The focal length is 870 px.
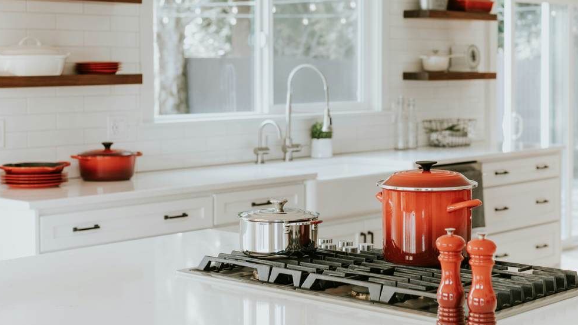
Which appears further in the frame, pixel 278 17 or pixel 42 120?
pixel 278 17

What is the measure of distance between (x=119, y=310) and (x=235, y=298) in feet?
0.76

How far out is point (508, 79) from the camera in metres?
6.75

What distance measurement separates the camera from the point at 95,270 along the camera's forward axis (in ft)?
6.87

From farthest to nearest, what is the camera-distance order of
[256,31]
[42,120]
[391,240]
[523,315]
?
[256,31] → [42,120] → [391,240] → [523,315]

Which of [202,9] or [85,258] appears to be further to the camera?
[202,9]

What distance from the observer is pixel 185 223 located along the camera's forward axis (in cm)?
389

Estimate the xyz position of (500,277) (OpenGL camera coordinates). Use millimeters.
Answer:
(438, -240, -1801)

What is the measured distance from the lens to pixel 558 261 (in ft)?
19.4

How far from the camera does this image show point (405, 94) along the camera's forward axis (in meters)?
5.83

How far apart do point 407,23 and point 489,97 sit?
3.50 ft

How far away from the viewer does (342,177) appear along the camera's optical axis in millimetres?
4452

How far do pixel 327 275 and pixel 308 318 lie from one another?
173 mm

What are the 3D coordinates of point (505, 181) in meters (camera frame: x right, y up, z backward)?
(1.36, -0.12, -5.44)

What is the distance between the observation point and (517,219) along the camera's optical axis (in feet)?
18.2

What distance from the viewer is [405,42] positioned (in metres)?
5.79

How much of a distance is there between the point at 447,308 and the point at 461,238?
12 cm

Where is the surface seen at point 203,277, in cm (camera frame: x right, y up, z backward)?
(-19, -26, -196)

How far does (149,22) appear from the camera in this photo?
4.50 meters

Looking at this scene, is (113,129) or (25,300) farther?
(113,129)

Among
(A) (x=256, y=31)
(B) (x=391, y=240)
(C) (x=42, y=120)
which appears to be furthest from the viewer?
(A) (x=256, y=31)

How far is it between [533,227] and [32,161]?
325 cm

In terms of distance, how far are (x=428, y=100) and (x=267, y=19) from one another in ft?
4.79
